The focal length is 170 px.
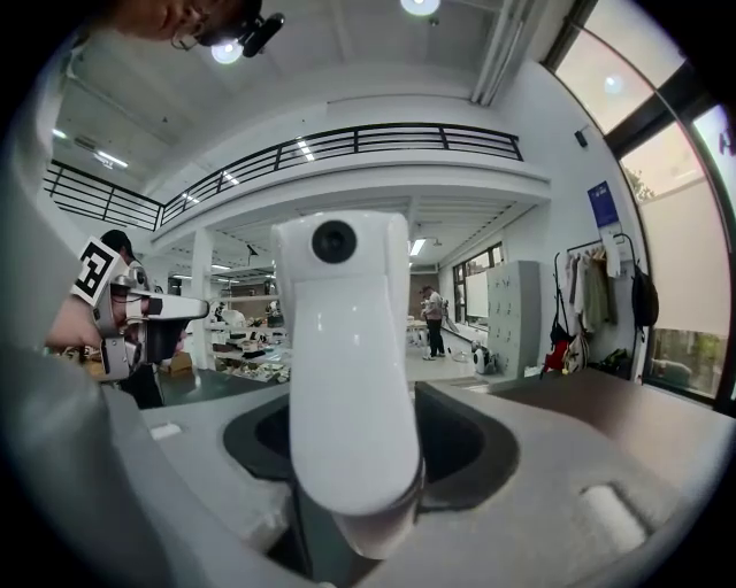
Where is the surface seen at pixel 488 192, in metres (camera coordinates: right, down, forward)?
(1.446, -1.270, 1.699)

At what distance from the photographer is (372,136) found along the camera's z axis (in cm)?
196.7

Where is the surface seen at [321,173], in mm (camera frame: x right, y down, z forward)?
(-584, -1485, 1820)

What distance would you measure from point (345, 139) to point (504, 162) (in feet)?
7.028

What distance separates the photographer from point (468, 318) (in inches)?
189.09

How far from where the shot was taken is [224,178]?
7.344ft

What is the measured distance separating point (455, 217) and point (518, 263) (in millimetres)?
1441

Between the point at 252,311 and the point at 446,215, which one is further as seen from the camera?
the point at 252,311

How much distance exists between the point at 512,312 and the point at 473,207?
1832mm

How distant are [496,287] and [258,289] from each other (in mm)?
5324

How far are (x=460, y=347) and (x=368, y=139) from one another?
478.0cm

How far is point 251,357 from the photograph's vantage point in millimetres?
2557

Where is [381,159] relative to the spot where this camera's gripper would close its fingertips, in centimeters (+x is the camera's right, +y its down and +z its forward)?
(13.8, -161.4, 157.0)

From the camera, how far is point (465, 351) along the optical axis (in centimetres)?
372.7

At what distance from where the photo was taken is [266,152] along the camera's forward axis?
2.060 metres

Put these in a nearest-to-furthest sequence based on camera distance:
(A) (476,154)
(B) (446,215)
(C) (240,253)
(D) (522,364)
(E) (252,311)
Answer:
(A) (476,154) < (D) (522,364) < (B) (446,215) < (C) (240,253) < (E) (252,311)

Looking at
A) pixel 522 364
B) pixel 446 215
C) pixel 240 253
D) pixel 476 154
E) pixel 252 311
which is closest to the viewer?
pixel 476 154

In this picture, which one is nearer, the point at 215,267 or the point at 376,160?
the point at 376,160

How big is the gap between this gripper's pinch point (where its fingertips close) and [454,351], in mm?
4406

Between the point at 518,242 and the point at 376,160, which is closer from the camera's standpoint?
the point at 376,160

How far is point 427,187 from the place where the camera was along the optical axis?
5.752 feet

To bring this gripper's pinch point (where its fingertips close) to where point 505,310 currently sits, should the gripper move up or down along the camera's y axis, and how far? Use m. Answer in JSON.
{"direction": "down", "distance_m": 0.177}

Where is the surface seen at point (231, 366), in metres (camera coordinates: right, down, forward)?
(-2.526, 1.300, 2.574)

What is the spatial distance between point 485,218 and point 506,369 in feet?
8.964

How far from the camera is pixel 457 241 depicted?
415.5 centimetres

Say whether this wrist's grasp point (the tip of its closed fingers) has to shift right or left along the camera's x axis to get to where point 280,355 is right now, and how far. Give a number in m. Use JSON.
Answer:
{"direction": "left", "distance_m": 1.512}

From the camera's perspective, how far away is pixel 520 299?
2.006 metres
